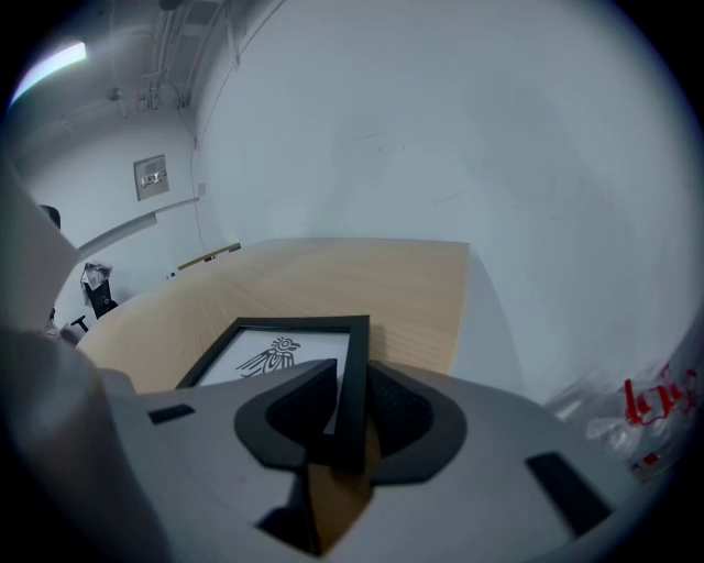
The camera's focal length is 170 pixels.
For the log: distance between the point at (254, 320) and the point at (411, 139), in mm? 446 millimeters
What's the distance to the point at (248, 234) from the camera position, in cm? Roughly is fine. 100 centimeters
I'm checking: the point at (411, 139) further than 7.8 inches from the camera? yes
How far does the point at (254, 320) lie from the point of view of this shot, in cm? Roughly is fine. 15 centimeters
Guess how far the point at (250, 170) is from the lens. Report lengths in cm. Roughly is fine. 70 centimeters
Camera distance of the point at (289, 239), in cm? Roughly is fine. 69 centimeters
